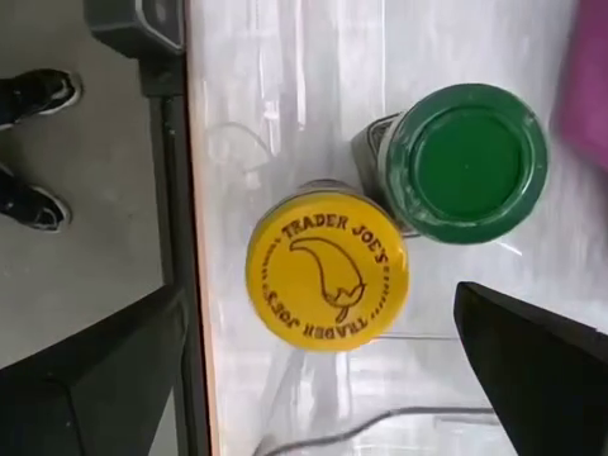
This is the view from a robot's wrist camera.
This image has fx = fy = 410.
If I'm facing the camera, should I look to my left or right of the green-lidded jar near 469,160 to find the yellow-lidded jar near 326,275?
right
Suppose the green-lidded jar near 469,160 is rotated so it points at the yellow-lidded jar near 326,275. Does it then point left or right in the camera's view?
left
